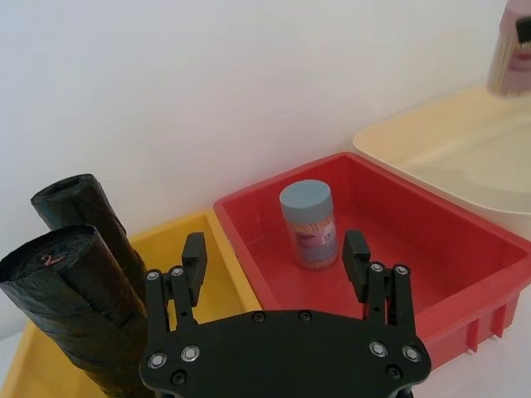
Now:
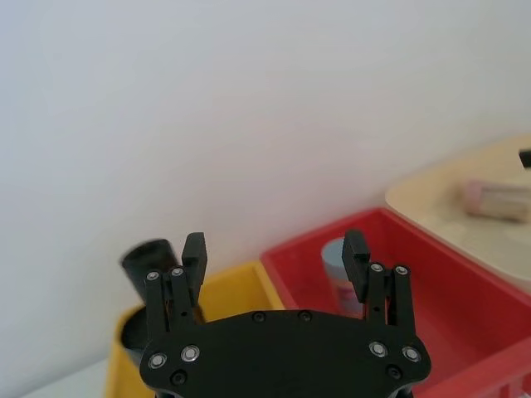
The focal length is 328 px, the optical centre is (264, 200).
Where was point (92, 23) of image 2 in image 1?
out of view
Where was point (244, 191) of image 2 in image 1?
[192, 128]
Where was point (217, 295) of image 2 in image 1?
[162, 246]
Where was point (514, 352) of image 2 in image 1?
[487, 285]
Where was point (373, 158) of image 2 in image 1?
[340, 99]
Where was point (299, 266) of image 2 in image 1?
[256, 215]
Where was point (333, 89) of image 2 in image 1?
[296, 12]
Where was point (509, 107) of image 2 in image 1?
[483, 51]
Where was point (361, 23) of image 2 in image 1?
out of view
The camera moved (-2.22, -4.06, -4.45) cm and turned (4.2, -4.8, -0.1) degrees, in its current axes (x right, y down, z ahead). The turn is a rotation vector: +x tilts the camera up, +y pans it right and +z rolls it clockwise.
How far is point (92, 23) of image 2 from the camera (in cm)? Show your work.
Match in image 1: out of view, so can't triangulate
Depth ≈ 29.7 cm
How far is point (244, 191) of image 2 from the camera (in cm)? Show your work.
Match in image 1: (192, 128)
Lens distortion: small
Corrected for the turn = (192, 128) rotated by (-4.2, 4.8, 0.1) degrees = (221, 154)
Shift in y = 154 − 191 = -37 px
Pixels from centre = 154 − 200 = -46 px
Depth = (focal length × move down − pixels from centre × move ahead) / shift = (328 × (-4.06) − (-46) × (-4.45)) / (-37) = (-1331.68 − 204.7) / (-37) = -1536.38 / (-37) = 41.5 cm
